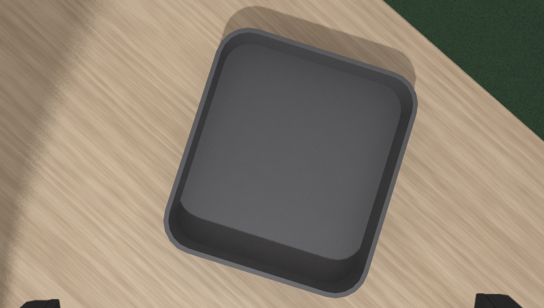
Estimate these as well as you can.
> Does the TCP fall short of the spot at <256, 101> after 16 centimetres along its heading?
yes
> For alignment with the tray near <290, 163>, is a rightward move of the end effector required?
yes
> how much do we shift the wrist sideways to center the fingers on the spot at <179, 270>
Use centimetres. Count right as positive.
-7.5
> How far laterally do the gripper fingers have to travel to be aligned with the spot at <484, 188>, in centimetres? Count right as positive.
19.2
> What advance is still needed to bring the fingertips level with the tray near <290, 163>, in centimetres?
29.8
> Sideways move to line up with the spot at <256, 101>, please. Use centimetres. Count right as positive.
-0.8
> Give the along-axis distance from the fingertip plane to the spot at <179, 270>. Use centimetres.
26.9
